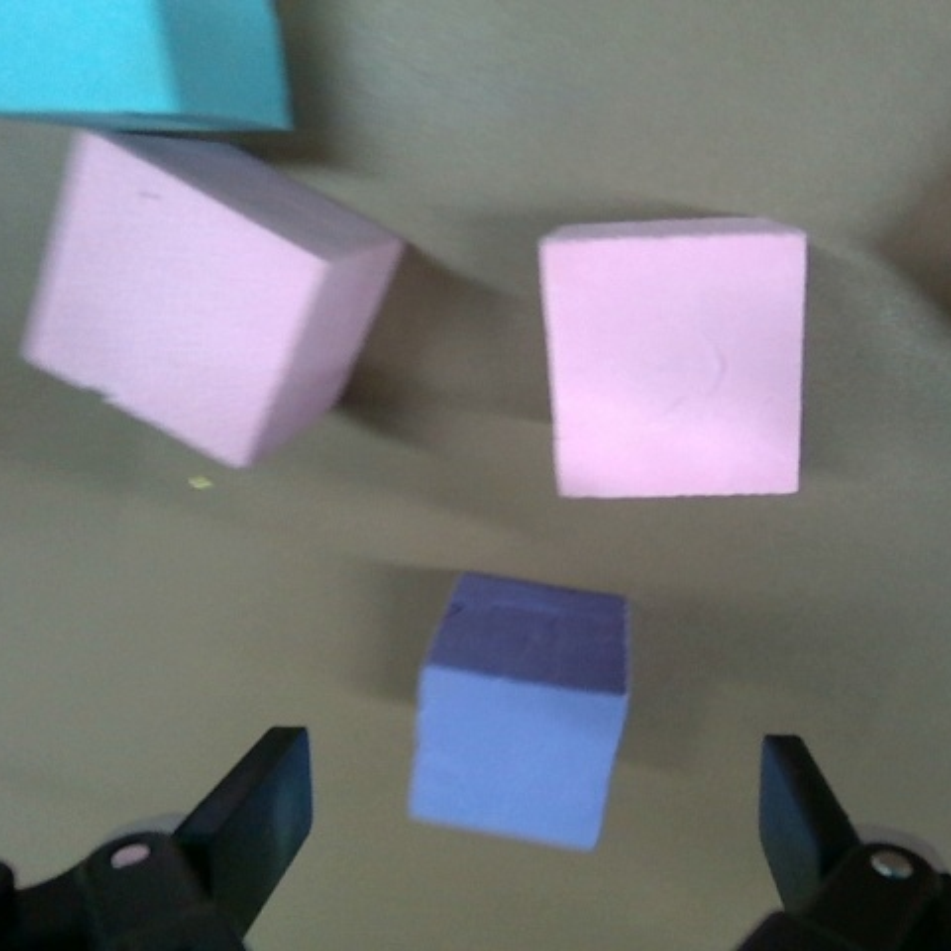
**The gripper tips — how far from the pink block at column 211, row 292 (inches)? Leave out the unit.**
5.2

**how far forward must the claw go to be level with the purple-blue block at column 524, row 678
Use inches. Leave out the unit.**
2.2

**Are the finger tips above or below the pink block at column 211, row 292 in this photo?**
below

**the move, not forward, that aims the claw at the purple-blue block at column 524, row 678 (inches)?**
left: 0.3; up: 0.1

